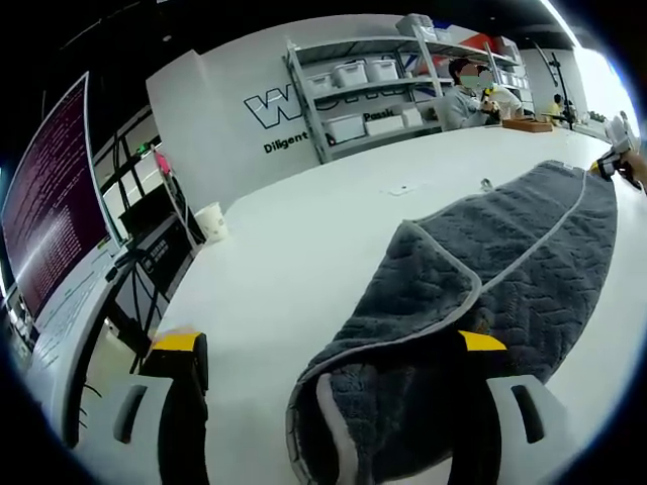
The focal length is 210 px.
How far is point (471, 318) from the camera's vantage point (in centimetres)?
11.7

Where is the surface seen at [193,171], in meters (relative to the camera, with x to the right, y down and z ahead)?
(-1.568, -0.827, 2.053)

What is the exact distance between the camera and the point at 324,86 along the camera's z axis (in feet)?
5.71

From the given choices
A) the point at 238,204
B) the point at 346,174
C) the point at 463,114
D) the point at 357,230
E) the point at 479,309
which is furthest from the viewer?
the point at 463,114

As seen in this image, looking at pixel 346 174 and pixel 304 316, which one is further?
pixel 346 174

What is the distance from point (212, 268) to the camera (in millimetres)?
359

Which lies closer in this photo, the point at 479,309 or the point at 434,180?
the point at 479,309

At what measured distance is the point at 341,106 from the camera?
88.32 inches

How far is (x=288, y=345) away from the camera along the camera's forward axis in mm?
172

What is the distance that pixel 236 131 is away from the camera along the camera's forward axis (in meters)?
2.09

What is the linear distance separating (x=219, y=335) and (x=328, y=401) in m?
0.17

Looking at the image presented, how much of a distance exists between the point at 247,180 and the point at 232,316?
2423 mm

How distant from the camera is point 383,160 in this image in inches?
25.75

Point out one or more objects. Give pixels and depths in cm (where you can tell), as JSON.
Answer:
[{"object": "white paper cup", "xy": [211, 222], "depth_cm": 45.6}, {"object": "white table", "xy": [303, 254], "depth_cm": 29.9}, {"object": "large monitor", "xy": [51, 201]}, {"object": "seated person", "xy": [460, 101], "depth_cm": 110.1}, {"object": "dark grey towel", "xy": [485, 273], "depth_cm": 15.3}]

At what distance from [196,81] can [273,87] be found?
0.98 meters

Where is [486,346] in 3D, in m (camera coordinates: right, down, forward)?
(0.076, 0.050, 0.072)

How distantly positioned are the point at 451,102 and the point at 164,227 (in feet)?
9.60

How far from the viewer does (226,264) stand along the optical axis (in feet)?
1.16
